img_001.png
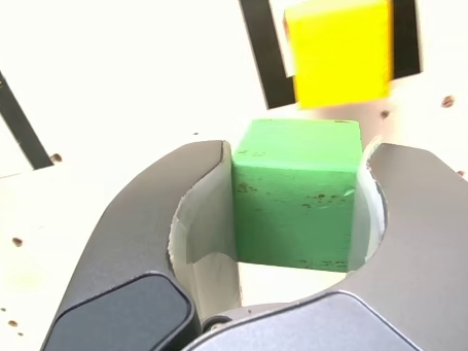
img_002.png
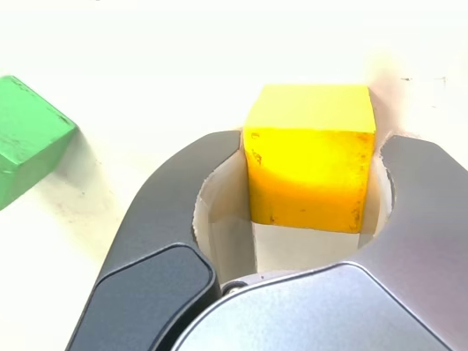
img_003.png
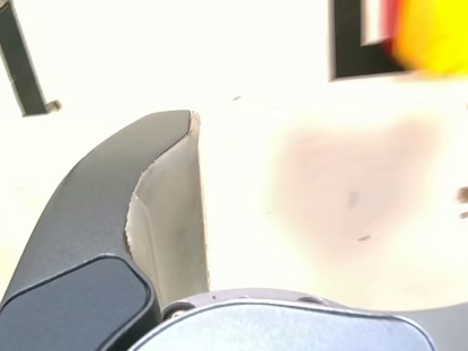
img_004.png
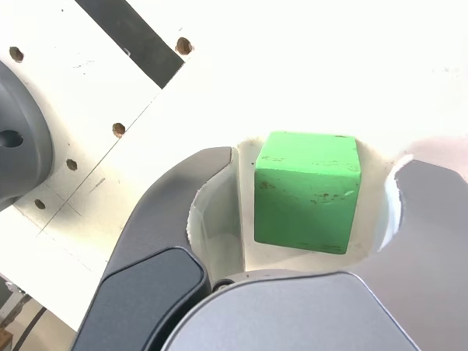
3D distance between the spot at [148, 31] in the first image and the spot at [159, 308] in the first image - 0.219 metres
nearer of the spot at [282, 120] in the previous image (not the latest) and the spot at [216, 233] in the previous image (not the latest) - The spot at [282, 120] in the previous image (not the latest)
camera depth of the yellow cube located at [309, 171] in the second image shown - 0.105 metres
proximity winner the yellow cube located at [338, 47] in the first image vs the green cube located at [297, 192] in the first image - The green cube
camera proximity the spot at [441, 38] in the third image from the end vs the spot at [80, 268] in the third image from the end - The spot at [441, 38] in the third image from the end
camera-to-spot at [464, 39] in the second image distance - 0.112 metres
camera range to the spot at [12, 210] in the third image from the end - 0.234 metres
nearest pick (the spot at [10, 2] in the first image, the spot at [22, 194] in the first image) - The spot at [10, 2] in the first image
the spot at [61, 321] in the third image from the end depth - 0.305 metres
